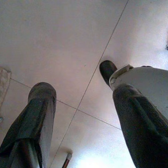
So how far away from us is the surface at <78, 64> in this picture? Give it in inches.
24.0 in
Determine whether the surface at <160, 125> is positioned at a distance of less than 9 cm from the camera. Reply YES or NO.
YES
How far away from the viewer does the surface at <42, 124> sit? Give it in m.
0.061 m
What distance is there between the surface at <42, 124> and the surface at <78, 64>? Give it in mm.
559 mm
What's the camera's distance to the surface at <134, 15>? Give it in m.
0.551 m
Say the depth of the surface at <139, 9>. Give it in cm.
54.5 cm
